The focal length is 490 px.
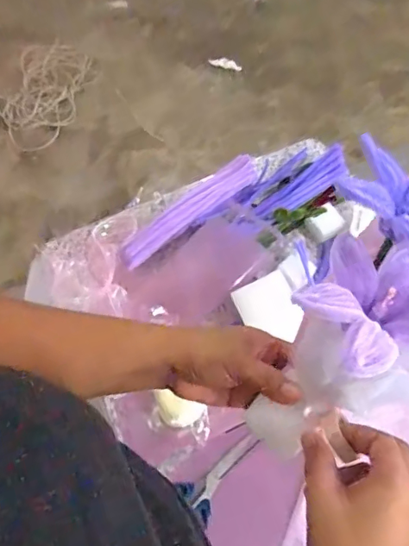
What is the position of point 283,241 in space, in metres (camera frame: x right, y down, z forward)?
(0.138, -0.057, 0.866)

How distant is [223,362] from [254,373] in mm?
27

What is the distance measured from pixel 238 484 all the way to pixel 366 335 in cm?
41.6

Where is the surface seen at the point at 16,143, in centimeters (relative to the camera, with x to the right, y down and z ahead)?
(-80.4, -55.7, 204.6)

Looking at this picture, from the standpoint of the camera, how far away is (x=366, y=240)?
41.0cm

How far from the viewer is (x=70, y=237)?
87.6cm

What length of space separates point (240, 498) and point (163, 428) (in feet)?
0.444

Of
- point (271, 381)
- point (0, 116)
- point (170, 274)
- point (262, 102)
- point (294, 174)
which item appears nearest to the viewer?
point (271, 381)

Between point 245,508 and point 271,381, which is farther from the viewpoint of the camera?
point 245,508

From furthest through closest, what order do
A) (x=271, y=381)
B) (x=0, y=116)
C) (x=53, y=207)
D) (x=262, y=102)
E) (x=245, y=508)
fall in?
(x=262, y=102) > (x=0, y=116) > (x=53, y=207) > (x=245, y=508) > (x=271, y=381)

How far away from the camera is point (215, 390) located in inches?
16.77

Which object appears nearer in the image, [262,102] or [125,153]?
[125,153]

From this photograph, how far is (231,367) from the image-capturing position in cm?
40.5

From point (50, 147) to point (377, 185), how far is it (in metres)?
1.957

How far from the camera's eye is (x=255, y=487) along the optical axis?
2.177ft

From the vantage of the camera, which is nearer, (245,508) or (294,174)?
(245,508)

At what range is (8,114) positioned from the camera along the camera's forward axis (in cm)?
201.6

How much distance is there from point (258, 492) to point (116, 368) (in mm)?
349

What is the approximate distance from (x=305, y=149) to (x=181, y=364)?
668mm

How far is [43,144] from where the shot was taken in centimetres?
205.5

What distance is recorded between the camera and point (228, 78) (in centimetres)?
228.0

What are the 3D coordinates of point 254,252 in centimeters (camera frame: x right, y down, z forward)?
(8.5, -3.8, 84.8)

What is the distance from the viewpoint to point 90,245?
0.866 metres
